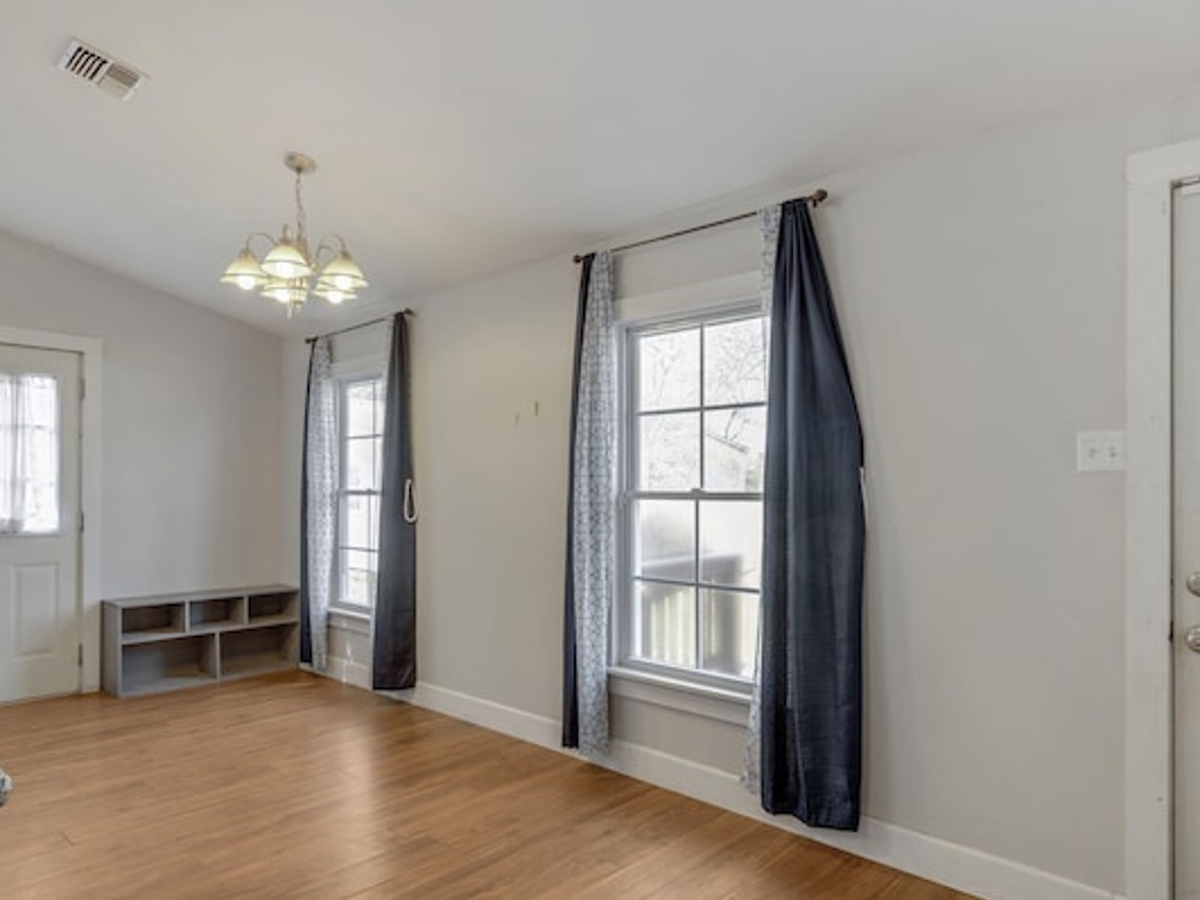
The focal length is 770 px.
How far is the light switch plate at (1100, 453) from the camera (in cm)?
228.3
